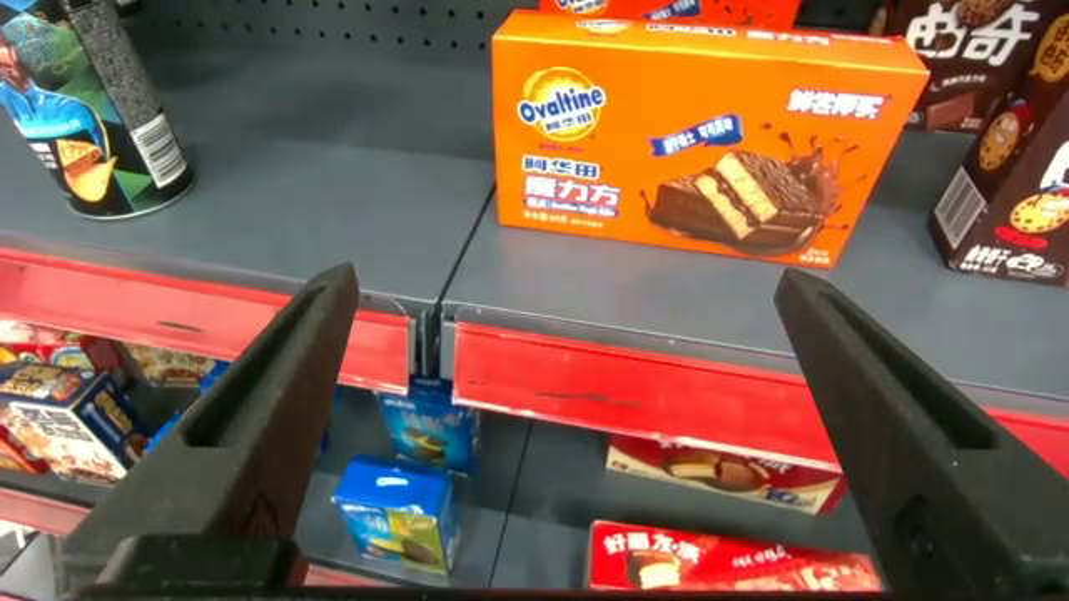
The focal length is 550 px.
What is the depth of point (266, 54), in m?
0.502
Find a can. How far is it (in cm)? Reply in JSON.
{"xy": [79, 101], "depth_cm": 26.4}
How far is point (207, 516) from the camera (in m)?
0.064
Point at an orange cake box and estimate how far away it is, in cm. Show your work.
Position in the image: (695, 136)
Opposite edges: (495, 126), (887, 154)
Size in pixels = √((887 − 495)² + (154 − 126)²) = 393 px
True size ≈ 17.2 cm
Depth = focal length × true size / size in pixels = 550 × 17.2 / 393 = 24.1 cm
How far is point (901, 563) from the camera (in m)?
0.081
